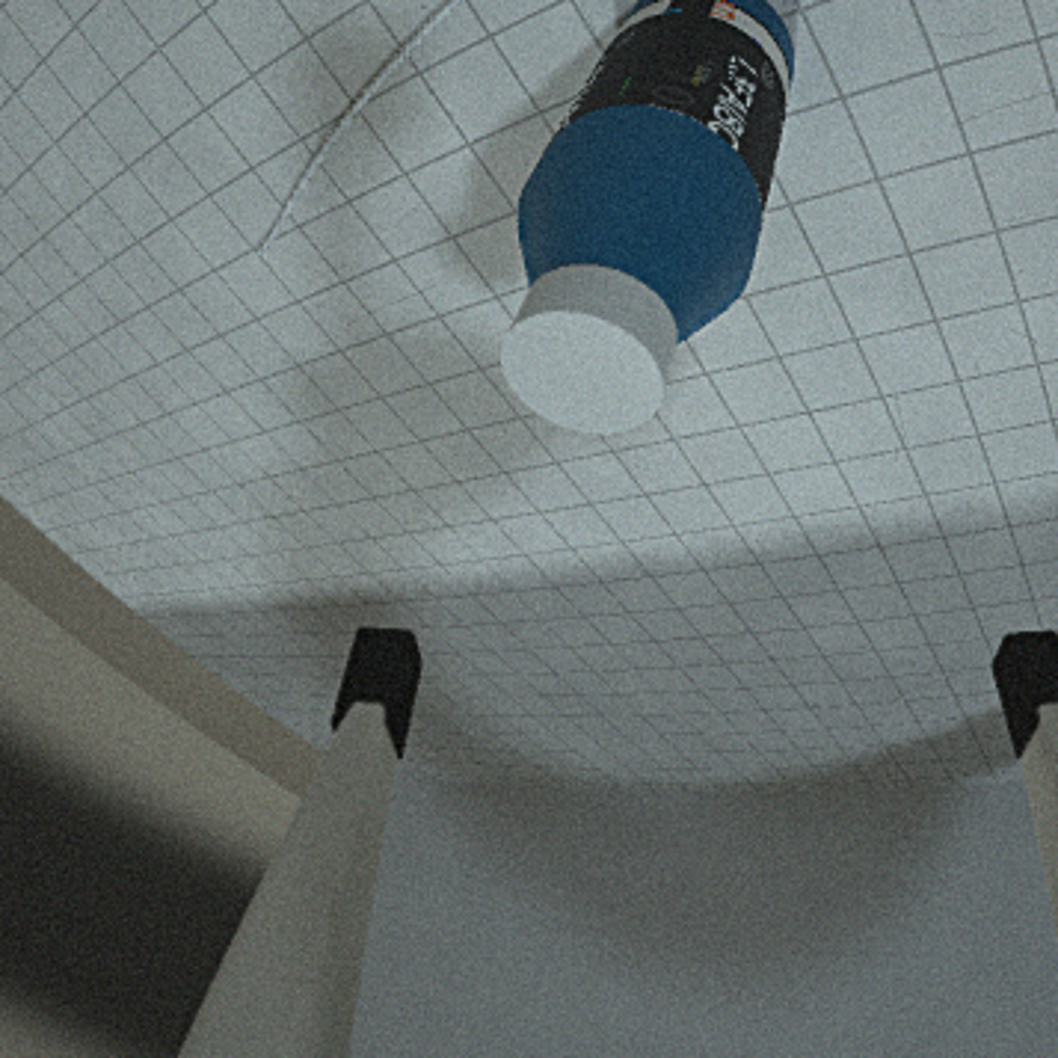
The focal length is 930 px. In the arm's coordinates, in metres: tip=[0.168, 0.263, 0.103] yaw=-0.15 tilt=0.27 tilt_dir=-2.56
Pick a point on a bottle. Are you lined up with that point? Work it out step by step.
Bottle: at (647, 203)
Where the gripper would land: (814, 103)
Offset right in the image: about -0.027 m
Offset up in the image: about 0.029 m (measured parallel to the ground, though from here the point appears below the landing spot)
Image right, in the arm's axes = (cos(yaw), sin(yaw)) = (cos(-0.15), sin(-0.15)) = (0.989, -0.149)
Image up, in the arm's axes = (-sin(yaw), cos(yaw)) = (0.149, 0.989)
Move = offset right * image right + offset up * image up = -0.027 * (0.989, -0.149) + 0.029 * (0.149, 0.989) = (-0.022, 0.033) m
New position = tip + move = (0.168, 0.263) + (-0.022, 0.033) = (0.146, 0.296) m
Length of the move = sqrt((-0.022)^2 + 0.033^2) = 0.040 m
Lined up (within 0.02 m)? 0.040 >= 0.02, so no
